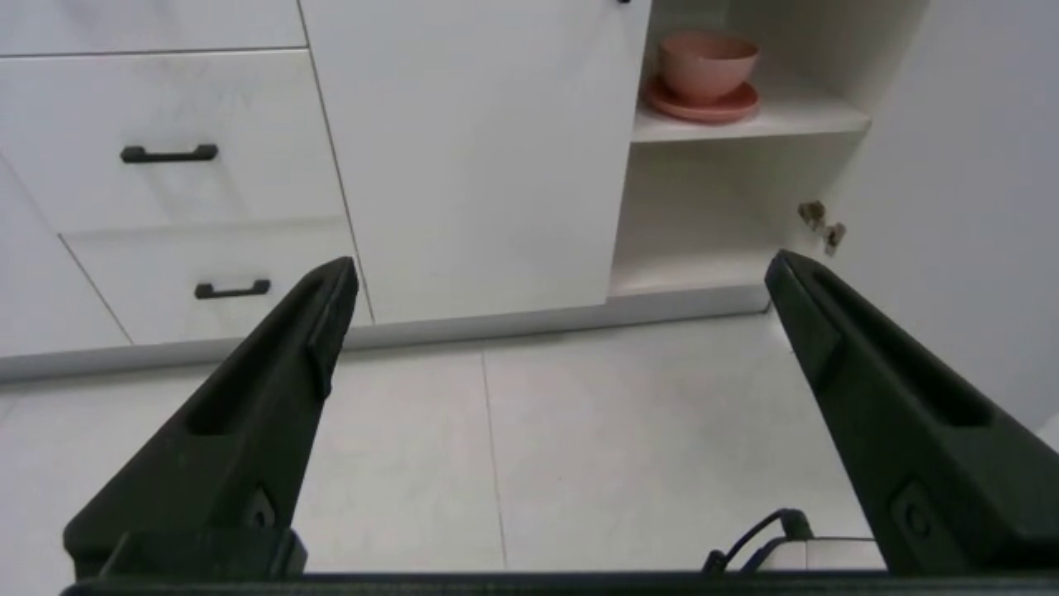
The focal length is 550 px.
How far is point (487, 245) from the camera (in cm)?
80.0
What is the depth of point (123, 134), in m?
0.636
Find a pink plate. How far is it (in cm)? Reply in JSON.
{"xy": [737, 106], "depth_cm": 77.9}
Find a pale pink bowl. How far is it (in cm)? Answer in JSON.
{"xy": [712, 75], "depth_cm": 76.0}
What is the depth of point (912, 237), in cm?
76.3
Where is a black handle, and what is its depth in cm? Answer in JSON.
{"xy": [134, 154], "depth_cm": 63.6}
